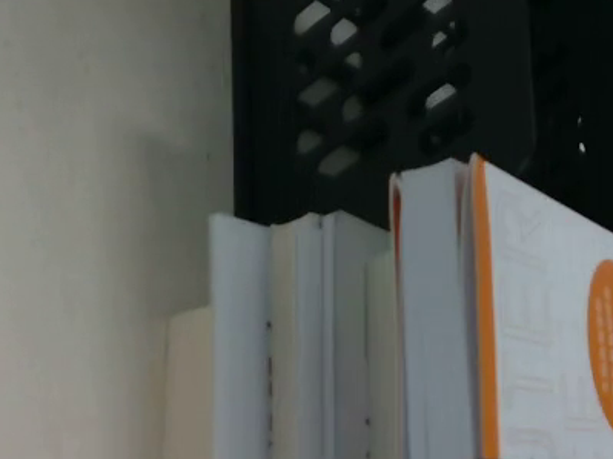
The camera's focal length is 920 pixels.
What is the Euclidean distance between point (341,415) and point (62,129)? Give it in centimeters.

They're about 11.4 cm apart.

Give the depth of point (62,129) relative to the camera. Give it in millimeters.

Depth: 272 mm.

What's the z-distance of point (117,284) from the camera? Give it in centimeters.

About 27.5 cm.

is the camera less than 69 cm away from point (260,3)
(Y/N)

Y

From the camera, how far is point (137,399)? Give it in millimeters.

Maybe 272 mm.

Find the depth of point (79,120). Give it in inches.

Its depth is about 10.9 in.

